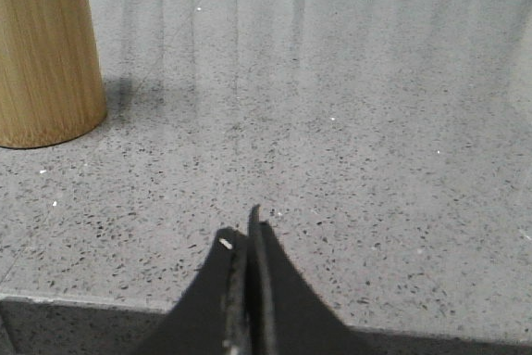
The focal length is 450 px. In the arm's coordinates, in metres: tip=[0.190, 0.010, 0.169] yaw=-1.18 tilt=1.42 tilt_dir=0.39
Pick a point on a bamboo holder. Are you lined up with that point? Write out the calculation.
Bamboo holder: pixel (22, 31)
Spot straight below the gripper: below the picture
Error right in the picture: about -0.119 m
Error up in the picture: about 0.158 m
Picture right, in the arm's axes = (cos(yaw), sin(yaw)) = (cos(-1.18), sin(-1.18)) = (0.381, -0.925)
Picture up, in the arm's axes = (-sin(yaw), cos(yaw)) = (0.925, 0.381)
Move = error right * picture right + error up * picture up = -0.119 * (0.381, -0.925) + 0.158 * (0.925, 0.381) = (0.101, 0.170) m
New position = tip + move = (0.190, 0.010) + (0.101, 0.170) = (0.291, 0.180) m
Distance to move = sqrt(0.101^2 + 0.170^2) = 0.198 m
Lined up (within 0.02 m)? 0.198 >= 0.02, so no
